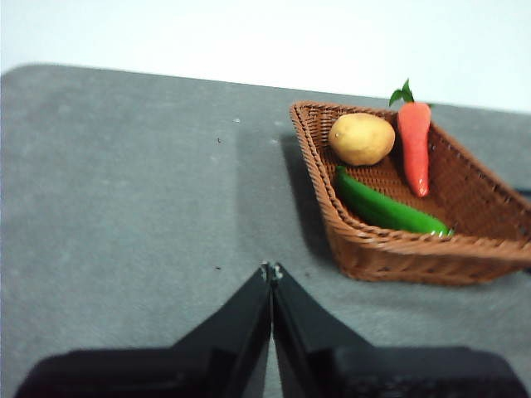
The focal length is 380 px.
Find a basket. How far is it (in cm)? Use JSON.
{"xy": [372, 249], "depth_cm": 25.9}
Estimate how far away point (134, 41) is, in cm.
67.0
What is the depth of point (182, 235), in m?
0.328
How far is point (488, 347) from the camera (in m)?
0.274
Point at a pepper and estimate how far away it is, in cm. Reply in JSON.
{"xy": [385, 207], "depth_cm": 34.2}
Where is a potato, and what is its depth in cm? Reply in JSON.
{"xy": [362, 138], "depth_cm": 42.7}
